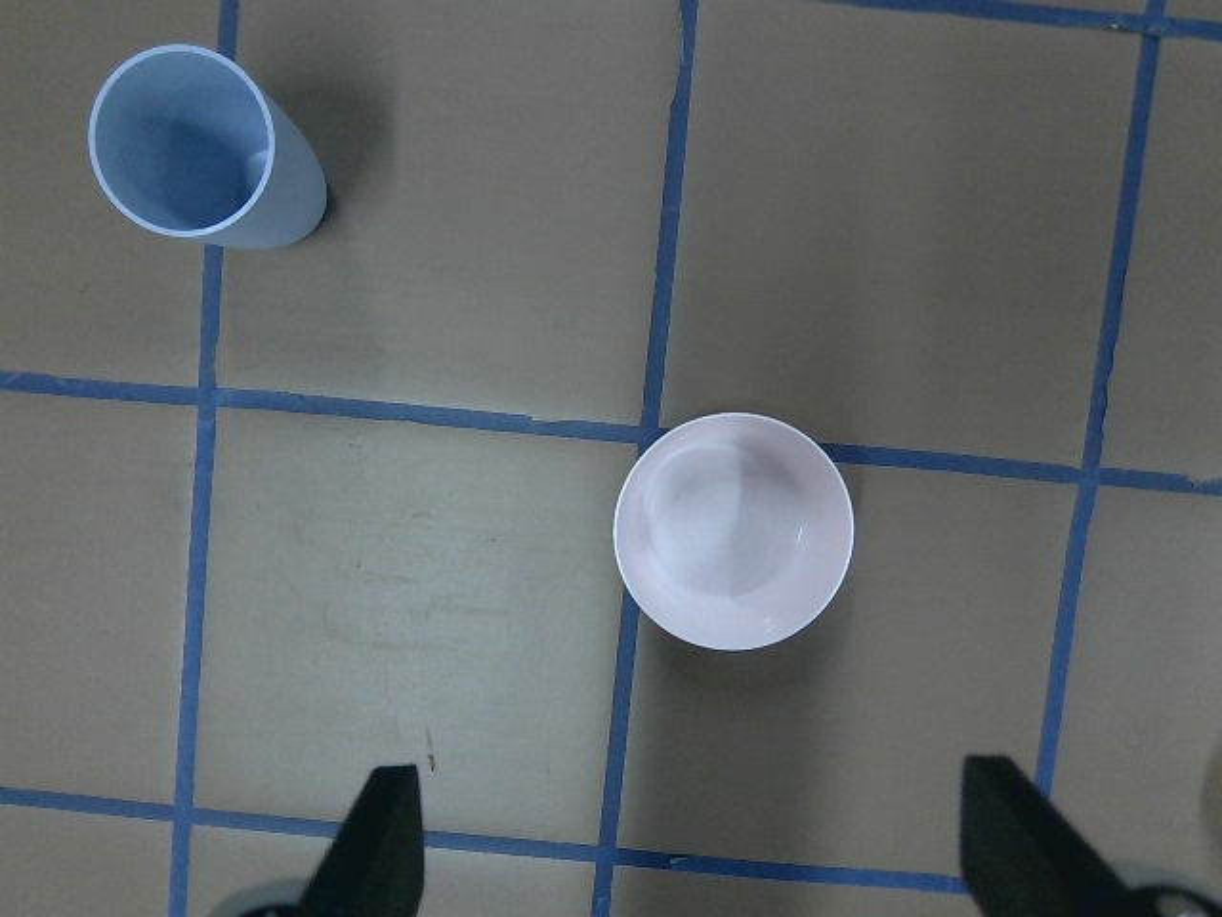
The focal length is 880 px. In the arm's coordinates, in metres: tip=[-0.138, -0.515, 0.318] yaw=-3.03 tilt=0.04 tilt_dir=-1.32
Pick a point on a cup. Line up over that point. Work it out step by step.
Cup: at (201, 161)
Going straight down, the gripper lands at: (642, 525)
Offset right in the image: about -0.223 m
Offset up in the image: about 0.193 m
Image right, in the arm's axes = (cos(yaw), sin(yaw)) = (cos(-3.03), sin(-3.03)) = (-0.994, -0.111)
Image up, in the arm's axes = (-sin(yaw), cos(yaw)) = (0.111, -0.994)
Move = offset right * image right + offset up * image up = -0.223 * (-0.994, -0.111) + 0.193 * (0.111, -0.994) = (0.243, -0.167) m
Target = tip + move = (-0.138, -0.515) + (0.243, -0.167) = (0.105, -0.682) m
Distance to move = sqrt(0.243^2 + (-0.167)^2) = 0.295 m
Lined up to begin with (within 0.02 m)? 0.295 >= 0.02, so no
